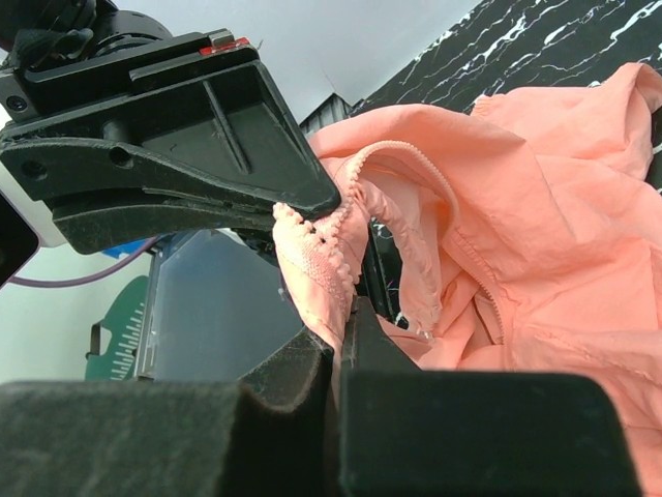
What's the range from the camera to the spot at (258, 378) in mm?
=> 81 mm
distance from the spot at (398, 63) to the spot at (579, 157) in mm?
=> 402 mm
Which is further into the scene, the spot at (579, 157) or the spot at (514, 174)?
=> the spot at (579, 157)
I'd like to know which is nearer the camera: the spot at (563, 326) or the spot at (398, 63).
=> the spot at (563, 326)
